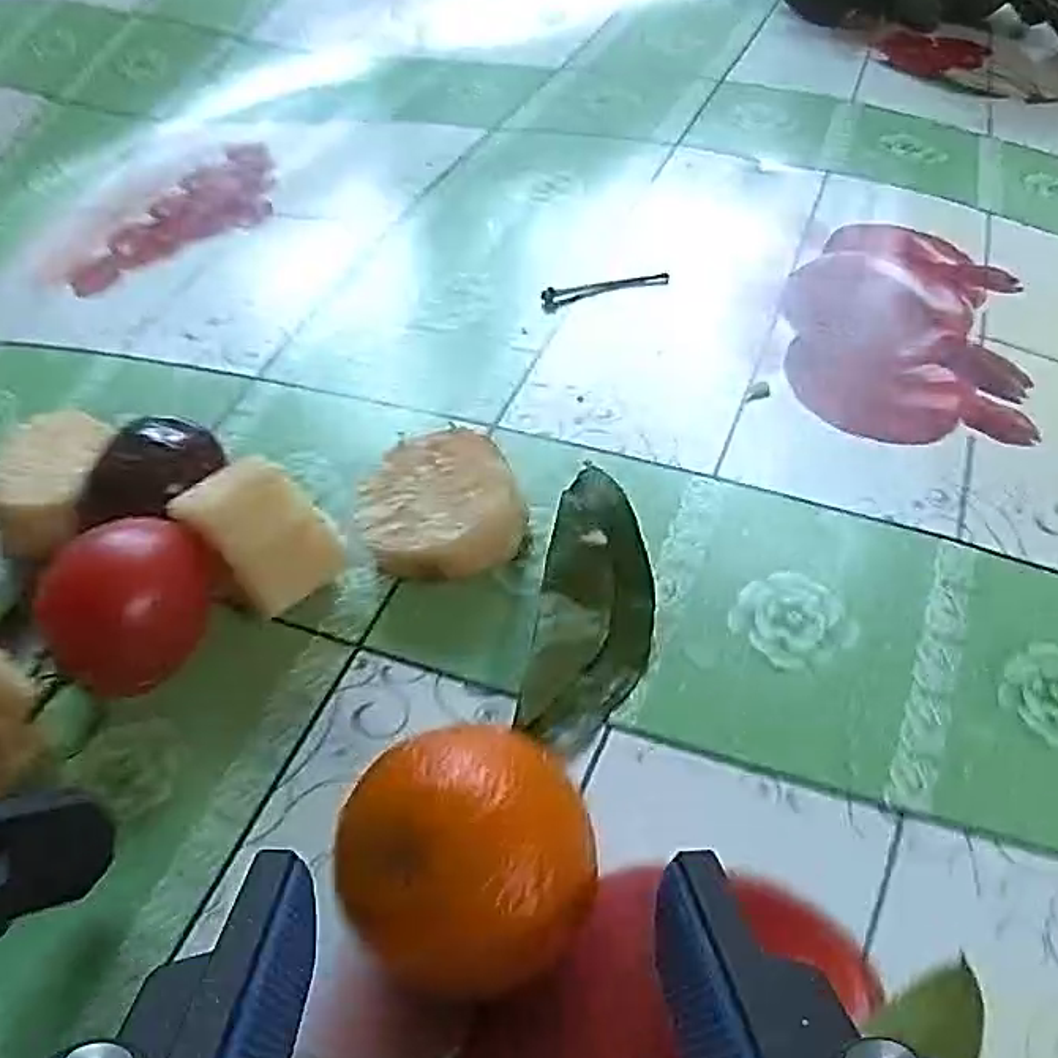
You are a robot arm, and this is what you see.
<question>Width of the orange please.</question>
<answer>33 mm.</answer>
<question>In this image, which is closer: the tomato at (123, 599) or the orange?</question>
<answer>The orange.</answer>
